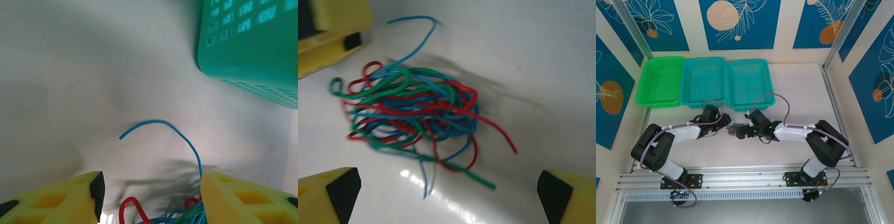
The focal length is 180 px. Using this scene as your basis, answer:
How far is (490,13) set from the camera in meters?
0.125

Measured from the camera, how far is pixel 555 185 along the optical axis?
0.081 metres

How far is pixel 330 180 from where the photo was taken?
76 mm

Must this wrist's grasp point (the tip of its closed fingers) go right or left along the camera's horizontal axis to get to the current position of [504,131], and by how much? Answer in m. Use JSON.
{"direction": "right", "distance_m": 0.035}

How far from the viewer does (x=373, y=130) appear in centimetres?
15.1

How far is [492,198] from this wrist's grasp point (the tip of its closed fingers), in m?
0.038

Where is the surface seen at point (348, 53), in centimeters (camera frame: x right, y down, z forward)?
(-8.2, -4.9, 15.1)

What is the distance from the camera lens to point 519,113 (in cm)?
11.2

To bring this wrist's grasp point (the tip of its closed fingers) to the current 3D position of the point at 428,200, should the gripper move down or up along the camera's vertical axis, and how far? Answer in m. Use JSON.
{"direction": "down", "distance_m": 0.029}

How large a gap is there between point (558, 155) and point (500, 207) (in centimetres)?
4.6

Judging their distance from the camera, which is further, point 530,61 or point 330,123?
point 330,123

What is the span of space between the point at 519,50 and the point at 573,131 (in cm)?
5.7

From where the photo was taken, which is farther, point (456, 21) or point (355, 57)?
point (355, 57)

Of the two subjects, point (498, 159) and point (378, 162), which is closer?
point (498, 159)

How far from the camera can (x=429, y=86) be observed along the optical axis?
0.116m

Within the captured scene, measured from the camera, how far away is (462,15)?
13.3cm

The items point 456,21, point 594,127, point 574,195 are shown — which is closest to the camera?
point 574,195

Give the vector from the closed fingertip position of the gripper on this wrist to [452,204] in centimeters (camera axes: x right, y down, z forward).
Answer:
(0.3, 2.8, 2.7)

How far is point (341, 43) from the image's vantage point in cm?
14.5

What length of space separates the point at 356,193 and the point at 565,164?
0.113 m

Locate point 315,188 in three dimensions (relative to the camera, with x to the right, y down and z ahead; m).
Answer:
(-0.050, 0.029, 0.070)

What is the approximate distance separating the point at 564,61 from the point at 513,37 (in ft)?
0.110

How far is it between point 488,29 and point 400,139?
3.95 inches

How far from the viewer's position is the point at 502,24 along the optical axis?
0.122 meters

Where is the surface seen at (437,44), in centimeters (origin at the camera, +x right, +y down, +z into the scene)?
(-0.7, -5.1, 13.9)

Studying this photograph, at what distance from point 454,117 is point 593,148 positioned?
0.076m

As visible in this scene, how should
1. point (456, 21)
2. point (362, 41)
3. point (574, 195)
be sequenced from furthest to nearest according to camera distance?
1. point (362, 41)
2. point (456, 21)
3. point (574, 195)
